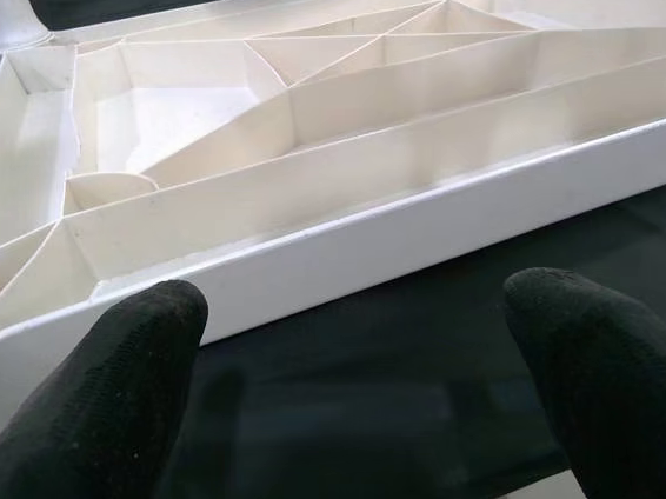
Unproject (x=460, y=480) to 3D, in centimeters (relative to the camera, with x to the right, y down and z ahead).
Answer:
(3.5, 6.3, 13.3)

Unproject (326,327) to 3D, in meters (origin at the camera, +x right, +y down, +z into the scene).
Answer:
(-0.002, 0.025, 0.158)

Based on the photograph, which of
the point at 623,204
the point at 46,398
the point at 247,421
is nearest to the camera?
the point at 46,398

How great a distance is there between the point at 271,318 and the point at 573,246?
0.107m

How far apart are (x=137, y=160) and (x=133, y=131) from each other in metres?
0.035

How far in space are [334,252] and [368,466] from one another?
0.060 metres

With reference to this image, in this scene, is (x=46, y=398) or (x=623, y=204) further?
(x=623, y=204)

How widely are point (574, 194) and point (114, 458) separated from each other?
157 mm

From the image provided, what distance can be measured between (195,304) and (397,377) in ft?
0.250

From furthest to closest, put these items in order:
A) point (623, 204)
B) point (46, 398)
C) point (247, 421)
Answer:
point (623, 204)
point (247, 421)
point (46, 398)

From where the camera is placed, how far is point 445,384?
14.7 cm

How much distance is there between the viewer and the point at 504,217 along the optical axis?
0.157m

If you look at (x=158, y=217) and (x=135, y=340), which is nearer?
(x=135, y=340)

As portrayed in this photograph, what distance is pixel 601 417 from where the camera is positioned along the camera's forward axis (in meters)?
0.072

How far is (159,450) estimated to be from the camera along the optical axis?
0.249 feet

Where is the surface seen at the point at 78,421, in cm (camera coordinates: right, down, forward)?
(-3.2, 2.2, 6.1)

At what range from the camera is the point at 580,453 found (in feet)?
0.254

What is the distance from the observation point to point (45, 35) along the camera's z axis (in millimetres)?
330

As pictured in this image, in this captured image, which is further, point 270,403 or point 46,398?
point 270,403

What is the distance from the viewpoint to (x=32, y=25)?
0.329m

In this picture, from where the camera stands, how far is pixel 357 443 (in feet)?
0.453

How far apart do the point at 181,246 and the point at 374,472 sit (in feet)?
0.309

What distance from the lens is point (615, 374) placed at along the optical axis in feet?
0.229
